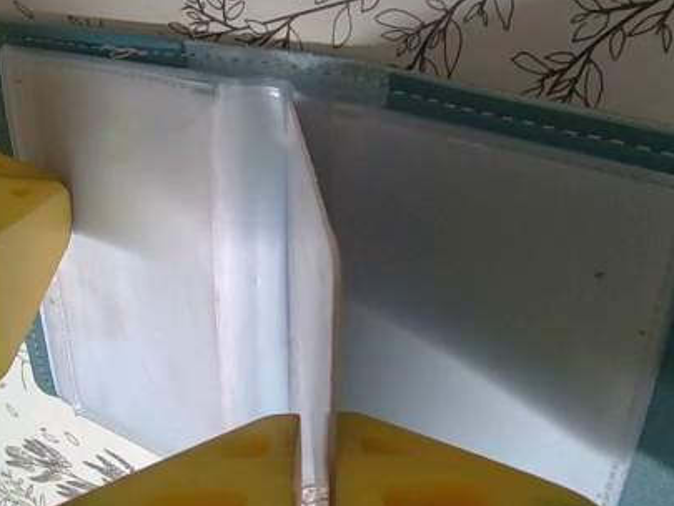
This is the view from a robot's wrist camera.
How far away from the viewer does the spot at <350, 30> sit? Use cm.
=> Estimated at 10.6 cm.
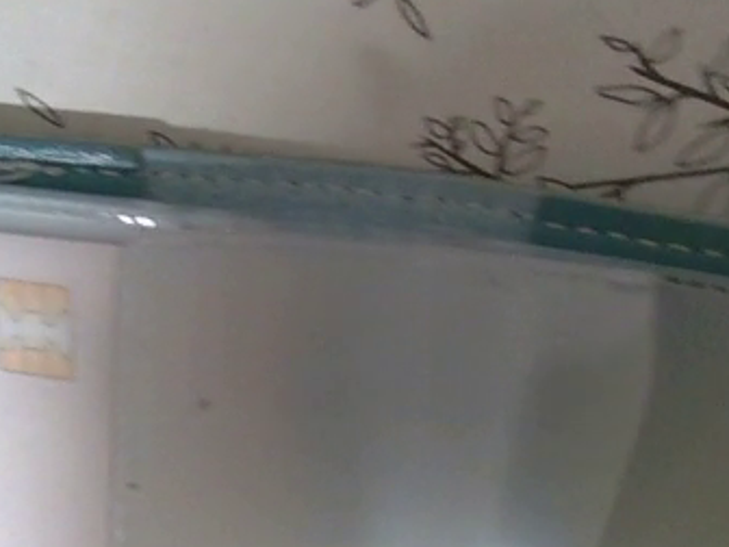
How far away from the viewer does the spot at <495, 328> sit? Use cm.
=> Estimated at 9.4 cm.
